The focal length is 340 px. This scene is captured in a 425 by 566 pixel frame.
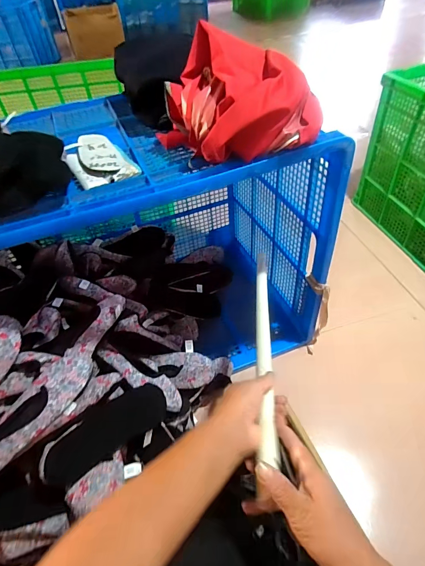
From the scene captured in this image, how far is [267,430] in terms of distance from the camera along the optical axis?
1.363 feet

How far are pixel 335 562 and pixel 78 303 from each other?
0.821 meters

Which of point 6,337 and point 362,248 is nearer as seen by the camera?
point 6,337

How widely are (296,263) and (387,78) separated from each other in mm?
847

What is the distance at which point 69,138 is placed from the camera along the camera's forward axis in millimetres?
787

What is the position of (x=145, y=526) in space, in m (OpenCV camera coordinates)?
(-0.060, 0.219, 0.306)

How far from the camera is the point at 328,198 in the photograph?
0.726 metres

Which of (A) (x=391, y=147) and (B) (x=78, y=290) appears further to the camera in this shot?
(A) (x=391, y=147)

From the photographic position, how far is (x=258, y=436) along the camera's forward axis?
40.2 centimetres

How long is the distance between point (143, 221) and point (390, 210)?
96.9 cm

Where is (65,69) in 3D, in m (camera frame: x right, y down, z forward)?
(-0.700, -1.014, 1.623)

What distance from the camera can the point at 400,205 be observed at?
130.2cm

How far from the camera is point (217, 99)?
549 millimetres

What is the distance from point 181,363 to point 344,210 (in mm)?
1088

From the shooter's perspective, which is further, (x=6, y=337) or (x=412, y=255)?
(x=412, y=255)

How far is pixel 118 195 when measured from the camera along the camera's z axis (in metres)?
0.597

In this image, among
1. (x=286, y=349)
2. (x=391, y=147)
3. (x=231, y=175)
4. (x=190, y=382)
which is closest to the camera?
(x=231, y=175)

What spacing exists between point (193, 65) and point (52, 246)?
1.995 feet

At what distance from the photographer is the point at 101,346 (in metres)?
0.790

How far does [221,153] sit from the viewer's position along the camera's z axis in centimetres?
55.4

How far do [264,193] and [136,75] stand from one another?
0.468m

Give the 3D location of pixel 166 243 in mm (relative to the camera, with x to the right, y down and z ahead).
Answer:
(-162, -139, 1200)

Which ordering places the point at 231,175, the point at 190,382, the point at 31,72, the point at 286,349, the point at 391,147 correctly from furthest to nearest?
the point at 31,72 → the point at 391,147 → the point at 286,349 → the point at 190,382 → the point at 231,175
